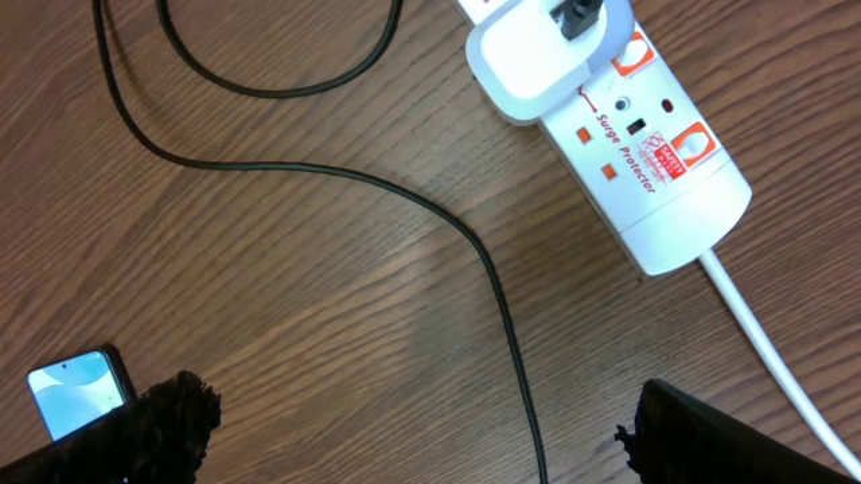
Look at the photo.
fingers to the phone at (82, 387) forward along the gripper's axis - 6.4 inches
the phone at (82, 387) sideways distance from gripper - 9.7 inches to the left
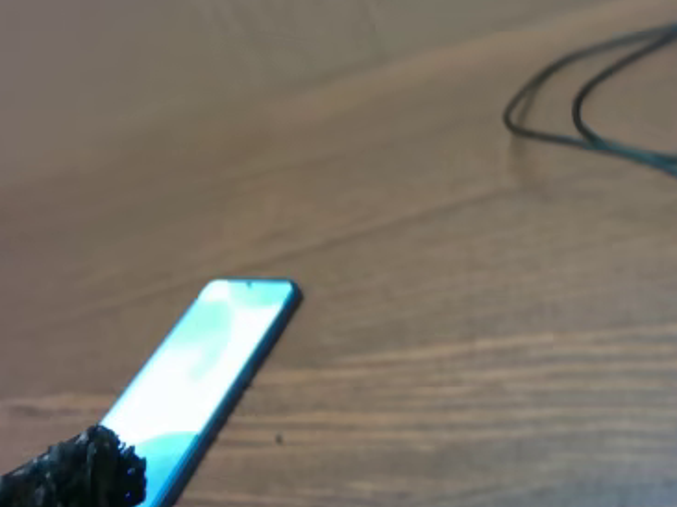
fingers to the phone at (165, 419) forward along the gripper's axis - 6.6 inches
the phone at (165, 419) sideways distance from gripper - 5.3 inches to the left
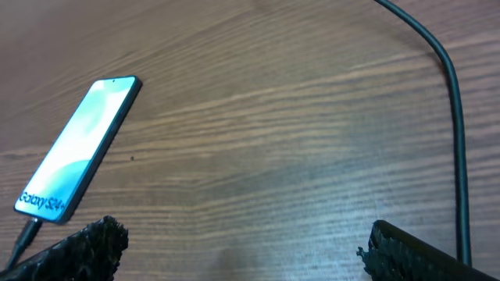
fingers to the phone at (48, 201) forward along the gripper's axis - 4.1 inches
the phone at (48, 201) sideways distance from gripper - 6.9 inches to the left
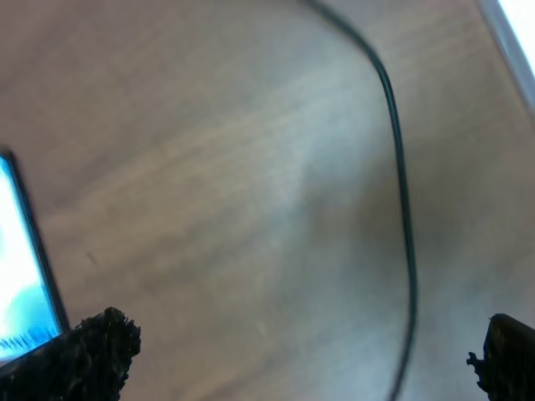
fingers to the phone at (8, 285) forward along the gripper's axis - 5.8 inches
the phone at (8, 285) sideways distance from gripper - 9.1 inches to the left
